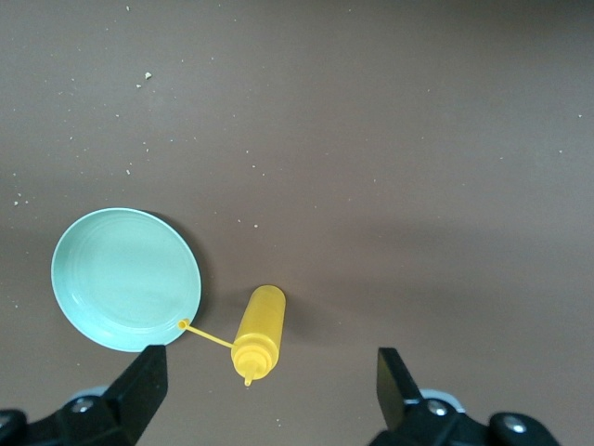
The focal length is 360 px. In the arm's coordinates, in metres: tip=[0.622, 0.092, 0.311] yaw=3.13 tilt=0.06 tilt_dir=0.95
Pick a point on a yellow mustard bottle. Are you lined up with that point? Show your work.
Yellow mustard bottle: pixel (256, 344)
Going straight down, the gripper lands at: (297, 230)
Offset right in the picture ≈ -0.036 m
Offset up in the picture ≈ -0.086 m
Picture right, in the arm's axes = (cos(yaw), sin(yaw)) = (cos(3.13), sin(3.13)) = (-1.000, 0.012)
Picture up, in the arm's axes = (-sin(yaw), cos(yaw)) = (-0.012, -1.000)
Move = offset right × picture right + offset up × picture up = -0.036 × (-1.000, 0.012) + (-0.086) × (-0.012, -1.000) = (0.037, 0.086) m
New position = tip + move = (0.622, 0.092) + (0.037, 0.086) = (0.659, 0.178) m
Length of the move = √(0.037² + 0.086²) = 0.094 m
Lined up (within 0.02 m)? 0.094 ≥ 0.02, so no
